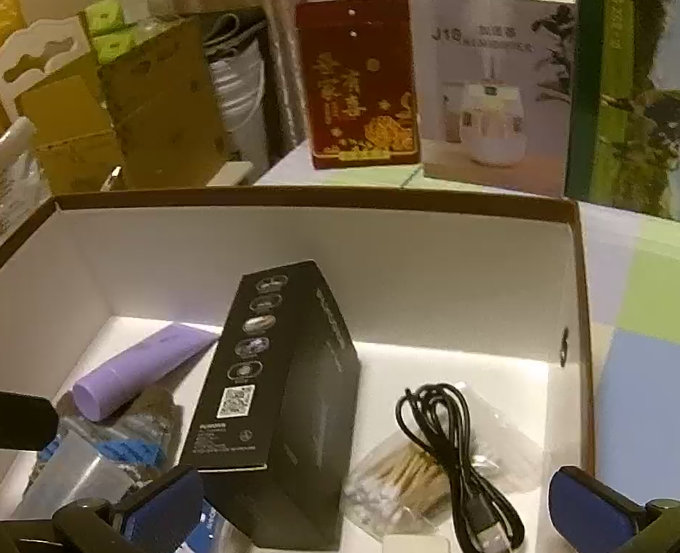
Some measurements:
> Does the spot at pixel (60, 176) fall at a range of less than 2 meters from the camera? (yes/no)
Yes.
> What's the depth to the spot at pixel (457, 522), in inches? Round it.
Around 9 inches.
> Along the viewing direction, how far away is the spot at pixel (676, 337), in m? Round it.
Around 0.31 meters.
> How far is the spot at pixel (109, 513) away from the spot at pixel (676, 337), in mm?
Around 349 millimeters.
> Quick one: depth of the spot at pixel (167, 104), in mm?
Around 1113 millimeters.
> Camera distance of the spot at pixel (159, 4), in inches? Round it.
Around 46 inches.
